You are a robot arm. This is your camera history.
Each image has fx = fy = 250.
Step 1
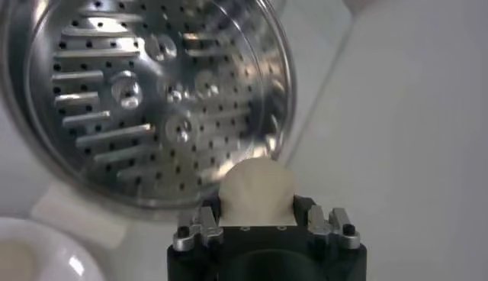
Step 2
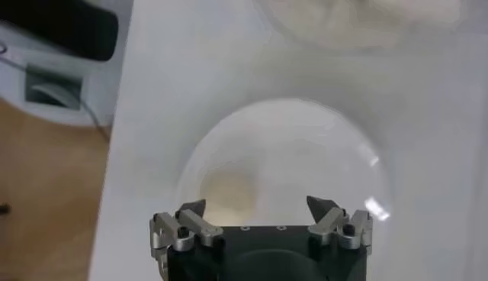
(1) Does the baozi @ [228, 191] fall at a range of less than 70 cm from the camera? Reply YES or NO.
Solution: YES
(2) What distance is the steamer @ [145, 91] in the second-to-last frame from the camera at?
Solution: About 30.7 cm
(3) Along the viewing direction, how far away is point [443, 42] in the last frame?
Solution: About 42.3 cm
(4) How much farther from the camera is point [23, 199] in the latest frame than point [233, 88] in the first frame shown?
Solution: 69.6 cm
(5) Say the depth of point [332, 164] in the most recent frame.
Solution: About 38.8 cm
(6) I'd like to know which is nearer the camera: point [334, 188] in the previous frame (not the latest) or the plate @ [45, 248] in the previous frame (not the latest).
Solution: The plate @ [45, 248] in the previous frame (not the latest)
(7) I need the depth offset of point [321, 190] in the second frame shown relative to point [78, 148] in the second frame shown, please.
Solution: About -70.1 cm
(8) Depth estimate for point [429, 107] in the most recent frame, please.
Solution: About 42.0 cm
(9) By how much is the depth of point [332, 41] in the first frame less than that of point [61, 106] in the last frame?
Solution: 20.8 cm
